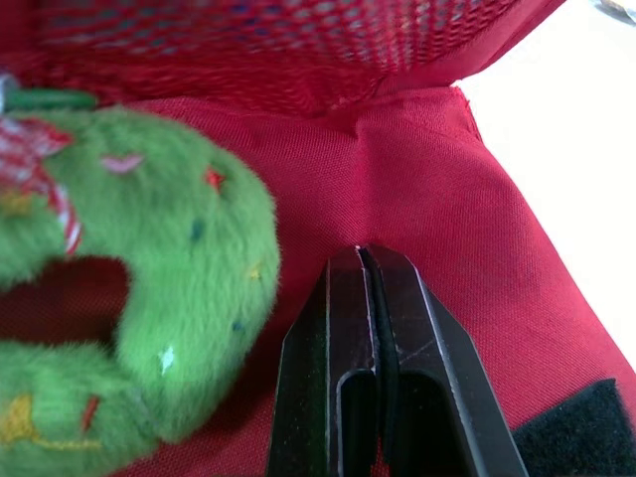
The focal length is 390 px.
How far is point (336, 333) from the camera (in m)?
0.06
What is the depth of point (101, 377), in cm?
6.0
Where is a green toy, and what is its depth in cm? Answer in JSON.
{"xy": [135, 189], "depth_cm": 5.8}
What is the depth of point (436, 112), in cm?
12.3
